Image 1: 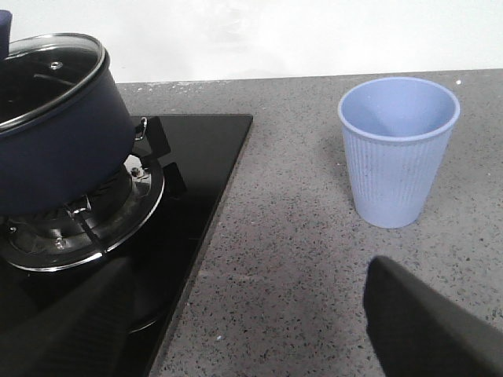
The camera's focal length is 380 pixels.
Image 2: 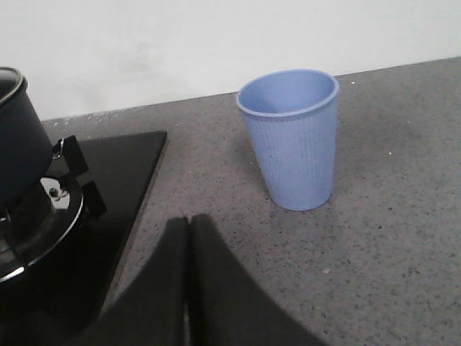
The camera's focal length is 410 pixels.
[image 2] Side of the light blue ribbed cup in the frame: right.
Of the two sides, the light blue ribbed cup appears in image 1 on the right.
